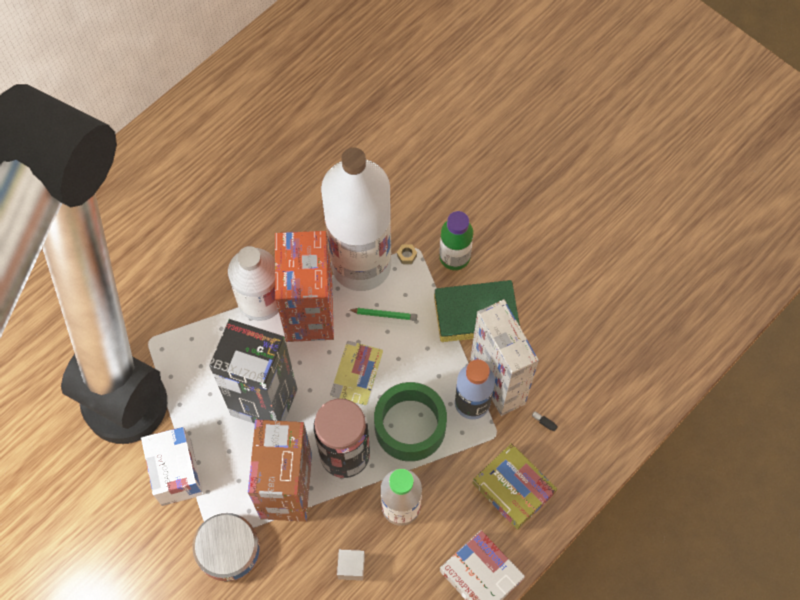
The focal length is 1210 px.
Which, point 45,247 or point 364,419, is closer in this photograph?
point 45,247

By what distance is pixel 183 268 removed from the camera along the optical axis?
1772 mm

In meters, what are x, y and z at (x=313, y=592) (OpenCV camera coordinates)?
(-0.113, 0.383, 1.591)

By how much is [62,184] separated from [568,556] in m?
1.437

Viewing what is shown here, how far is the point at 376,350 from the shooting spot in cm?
172.0

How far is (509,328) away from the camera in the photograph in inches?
60.63

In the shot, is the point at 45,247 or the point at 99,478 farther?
the point at 99,478

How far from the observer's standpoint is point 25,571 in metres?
1.603

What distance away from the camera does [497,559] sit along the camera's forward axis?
1.582 meters

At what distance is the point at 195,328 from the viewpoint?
1735 mm

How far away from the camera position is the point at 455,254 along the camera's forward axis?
171.9cm

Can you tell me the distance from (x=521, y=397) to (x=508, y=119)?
0.466 meters

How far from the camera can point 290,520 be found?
1.623 m

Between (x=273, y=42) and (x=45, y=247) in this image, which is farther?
(x=273, y=42)

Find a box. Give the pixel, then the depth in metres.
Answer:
(254, 373), 1.489 metres

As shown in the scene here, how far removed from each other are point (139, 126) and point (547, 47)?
649 mm

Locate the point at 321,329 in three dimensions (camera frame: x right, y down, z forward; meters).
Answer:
(-0.109, 0.041, 1.687)

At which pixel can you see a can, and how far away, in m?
(226, 547), 1.578 m

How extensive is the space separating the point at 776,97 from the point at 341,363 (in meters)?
0.798
